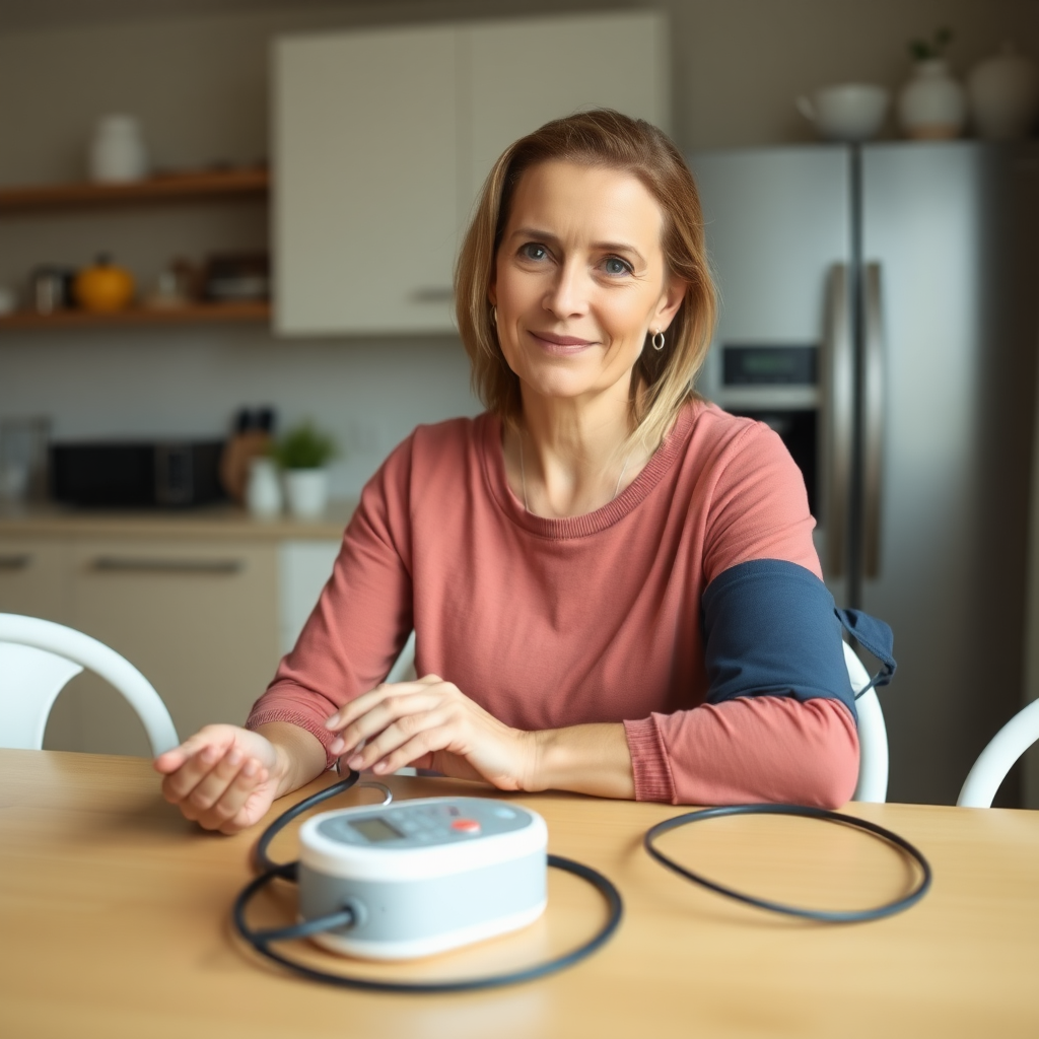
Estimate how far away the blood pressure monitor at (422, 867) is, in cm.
67.7
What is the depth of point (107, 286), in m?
3.465
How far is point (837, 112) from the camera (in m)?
2.916
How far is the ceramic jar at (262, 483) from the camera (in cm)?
320.9
